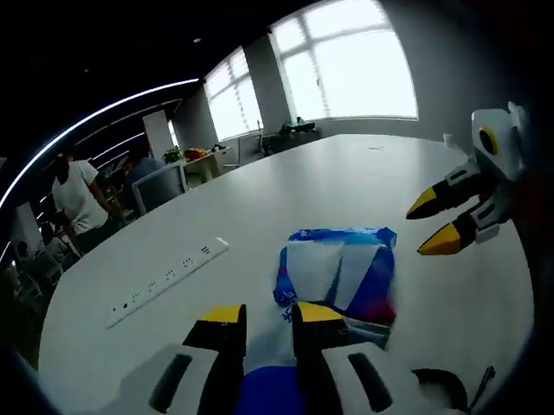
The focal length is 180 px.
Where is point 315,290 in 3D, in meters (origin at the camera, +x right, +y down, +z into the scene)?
(0.038, 0.067, 0.161)

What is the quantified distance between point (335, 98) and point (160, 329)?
2677 millimetres

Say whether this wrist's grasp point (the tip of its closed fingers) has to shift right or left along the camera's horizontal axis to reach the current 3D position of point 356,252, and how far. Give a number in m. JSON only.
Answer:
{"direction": "right", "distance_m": 0.079}

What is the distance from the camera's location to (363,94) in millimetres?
1630

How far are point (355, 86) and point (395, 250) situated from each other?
7.697 ft

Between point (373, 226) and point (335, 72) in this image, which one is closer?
point (373, 226)

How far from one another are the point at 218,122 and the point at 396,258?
15.561 feet

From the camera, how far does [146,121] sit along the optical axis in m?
3.37

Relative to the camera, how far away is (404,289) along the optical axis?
168mm

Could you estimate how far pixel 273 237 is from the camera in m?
0.33

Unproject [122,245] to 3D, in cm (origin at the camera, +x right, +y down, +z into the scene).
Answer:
(-52.9, 8.9, 46.7)

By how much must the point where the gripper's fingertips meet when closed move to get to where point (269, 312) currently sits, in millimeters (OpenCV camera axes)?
(-3, 58, 70)

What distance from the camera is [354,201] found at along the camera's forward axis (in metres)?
0.38

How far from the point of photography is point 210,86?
11.497 ft

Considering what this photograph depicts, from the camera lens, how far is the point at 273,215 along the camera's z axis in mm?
403

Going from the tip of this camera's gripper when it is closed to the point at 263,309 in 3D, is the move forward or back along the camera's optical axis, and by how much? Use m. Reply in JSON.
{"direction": "forward", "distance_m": 0.076}

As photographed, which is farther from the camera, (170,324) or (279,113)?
(279,113)

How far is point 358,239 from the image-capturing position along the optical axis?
17.1cm

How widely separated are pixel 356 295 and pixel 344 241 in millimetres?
57

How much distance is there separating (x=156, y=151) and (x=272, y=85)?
3.42 m

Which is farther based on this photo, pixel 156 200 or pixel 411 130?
pixel 411 130

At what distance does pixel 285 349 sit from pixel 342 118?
8.167ft

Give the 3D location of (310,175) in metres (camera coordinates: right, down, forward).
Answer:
(0.122, -0.152, 0.606)

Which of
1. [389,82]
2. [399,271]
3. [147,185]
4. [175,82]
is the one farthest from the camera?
[175,82]

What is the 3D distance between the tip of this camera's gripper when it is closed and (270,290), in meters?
0.11

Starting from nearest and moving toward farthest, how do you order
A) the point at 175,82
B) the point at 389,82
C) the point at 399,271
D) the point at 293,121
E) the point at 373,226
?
the point at 399,271
the point at 373,226
the point at 389,82
the point at 293,121
the point at 175,82

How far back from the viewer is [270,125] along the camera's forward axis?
115.64 inches
